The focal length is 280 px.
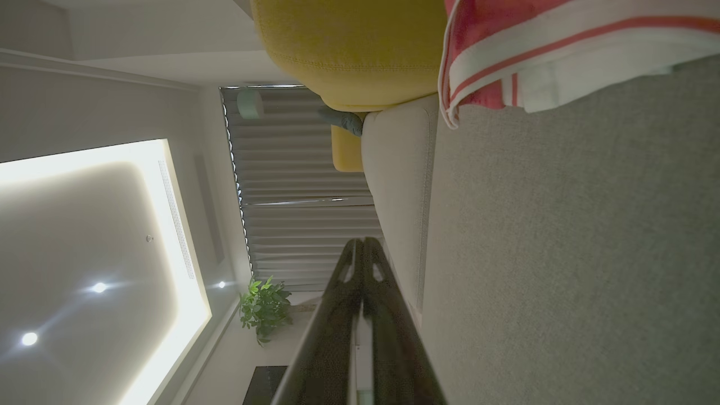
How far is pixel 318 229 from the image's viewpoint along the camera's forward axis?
410.7 cm

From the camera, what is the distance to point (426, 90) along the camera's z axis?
597mm

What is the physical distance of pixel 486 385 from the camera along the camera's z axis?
24.2cm

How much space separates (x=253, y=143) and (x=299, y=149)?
23.99 inches

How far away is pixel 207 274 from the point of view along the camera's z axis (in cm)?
360.5

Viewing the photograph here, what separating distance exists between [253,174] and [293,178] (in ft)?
1.787

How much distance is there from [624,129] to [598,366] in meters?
0.115

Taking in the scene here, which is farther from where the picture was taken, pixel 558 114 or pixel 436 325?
pixel 436 325

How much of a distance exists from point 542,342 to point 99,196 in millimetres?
3022

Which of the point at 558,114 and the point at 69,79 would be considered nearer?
the point at 558,114

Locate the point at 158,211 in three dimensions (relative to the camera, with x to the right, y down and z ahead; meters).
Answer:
(-2.142, -0.140, 2.903)

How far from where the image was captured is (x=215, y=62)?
1947 mm

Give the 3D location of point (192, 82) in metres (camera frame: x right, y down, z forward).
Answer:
(-1.840, -1.556, 2.983)

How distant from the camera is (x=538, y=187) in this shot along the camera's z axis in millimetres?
170

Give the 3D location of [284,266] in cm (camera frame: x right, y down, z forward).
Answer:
(-118.5, 65.1, 429.9)

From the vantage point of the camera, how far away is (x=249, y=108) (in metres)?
3.040

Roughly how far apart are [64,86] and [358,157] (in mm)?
2264

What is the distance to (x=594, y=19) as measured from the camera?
0.106 meters

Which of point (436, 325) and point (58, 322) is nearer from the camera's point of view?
point (436, 325)

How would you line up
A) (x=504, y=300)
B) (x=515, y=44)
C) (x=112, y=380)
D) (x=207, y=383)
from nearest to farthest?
1. (x=515, y=44)
2. (x=504, y=300)
3. (x=112, y=380)
4. (x=207, y=383)

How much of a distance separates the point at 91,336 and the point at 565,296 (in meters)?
3.085

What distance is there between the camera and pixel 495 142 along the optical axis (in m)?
0.216

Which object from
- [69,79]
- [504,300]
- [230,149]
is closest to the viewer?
[504,300]
